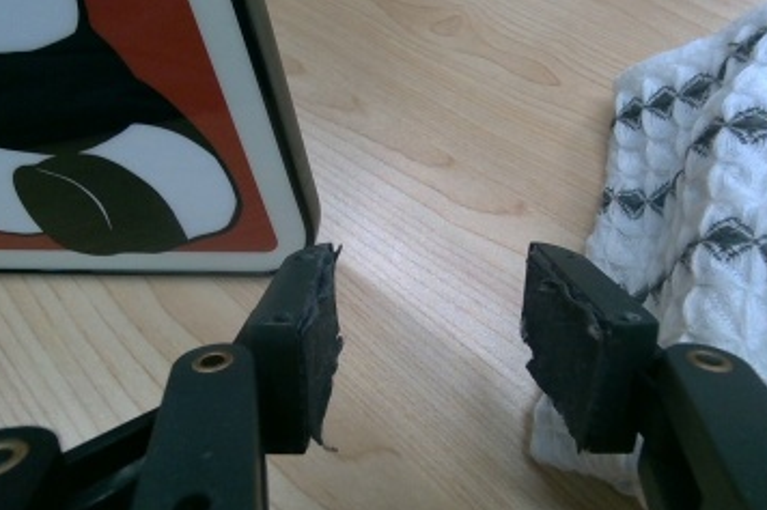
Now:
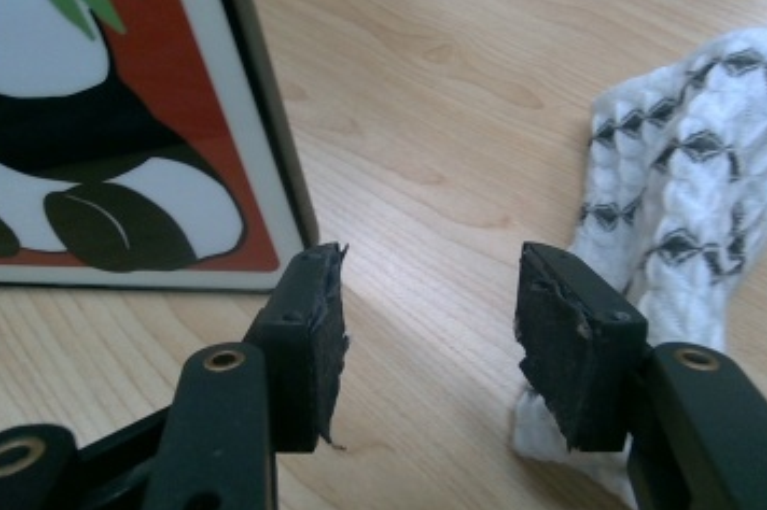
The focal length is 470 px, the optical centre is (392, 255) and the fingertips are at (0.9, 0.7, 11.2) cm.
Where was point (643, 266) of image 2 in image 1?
[684, 259]
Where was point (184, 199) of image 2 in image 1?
[172, 173]
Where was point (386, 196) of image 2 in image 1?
[391, 179]
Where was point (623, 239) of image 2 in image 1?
[651, 229]
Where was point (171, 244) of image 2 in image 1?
[158, 223]
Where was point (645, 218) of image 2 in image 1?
[682, 205]
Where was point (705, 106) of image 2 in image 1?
[754, 81]
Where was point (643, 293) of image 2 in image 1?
[687, 290]
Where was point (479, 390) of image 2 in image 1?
[492, 391]
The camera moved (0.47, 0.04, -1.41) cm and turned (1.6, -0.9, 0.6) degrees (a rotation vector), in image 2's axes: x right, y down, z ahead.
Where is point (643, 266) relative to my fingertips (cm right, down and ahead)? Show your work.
Same point in image 1: (684, 259)
Lens distortion: small
Corrected for the turn = (684, 259) rotated by (-1.6, 0.9, -0.6) degrees = (695, 269)
Disparity in x = 695 - 643 = 52 px
Pixels from centre = 695 - 392 = 303 px
Depth = (focal length * move right - pixels from centre * move ahead) / disparity = (470 * 0.47 - 303 * (-1.41)) / 52 = (220.9 - (-427.23)) / 52 = 648.13 / 52 = 12.5 cm
Right of the camera = (x - centre x) * depth / focal length = (643 - 392) * 12.5 / 470 = 6.7 cm
Down from the camera = (y - centre y) * depth / focal length = (266 - 255) * 12.5 / 470 = 0.3 cm
From the fingertips = (right, down, depth) - fingertips = (6.7, 0.3, 12.5) - (0.9, 0.7, 11.2) = (5.8, -0.4, 1.3) cm
Is that point where the fingertips would close? no
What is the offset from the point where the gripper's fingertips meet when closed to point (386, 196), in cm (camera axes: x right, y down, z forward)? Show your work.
Same point in image 1: (391, 179)
Lens distortion: small
Corrected for the turn = (391, 179) rotated by (-1.6, 0.9, -0.6) degrees = (398, 192)
Disparity in x = 398 - 386 = 12 px
Pixels from centre = 398 - 392 = 6 px
Depth = (focal length * move right - pixels from centre * move ahead) / disparity = (470 * 0.47 - 6 * (-1.41)) / 12 = (220.9 - (-8.46)) / 12 = 229.36 / 12 = 19.1 cm
Right of the camera = (x - centre x) * depth / focal length = (386 - 392) * 19.1 / 470 = -0.2 cm
Down from the camera = (y - centre y) * depth / focal length = (196 - 255) * 19.1 / 470 = -2.4 cm
From the fingertips = (right, down, depth) - fingertips = (-0.2, -2.4, 19.1) - (0.9, 0.7, 11.2) = (-1.1, -3.1, 7.9) cm
Is that point where the fingertips would close? no
